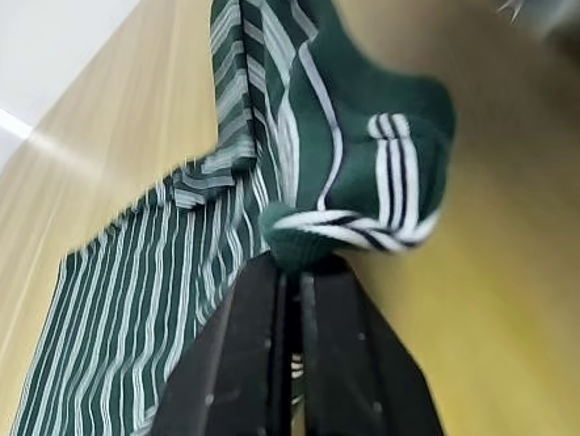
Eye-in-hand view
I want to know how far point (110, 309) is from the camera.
29.9 centimeters
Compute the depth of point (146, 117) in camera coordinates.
47.4 centimeters
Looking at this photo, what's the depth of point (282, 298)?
7.3 centimeters
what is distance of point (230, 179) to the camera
28.5 centimeters
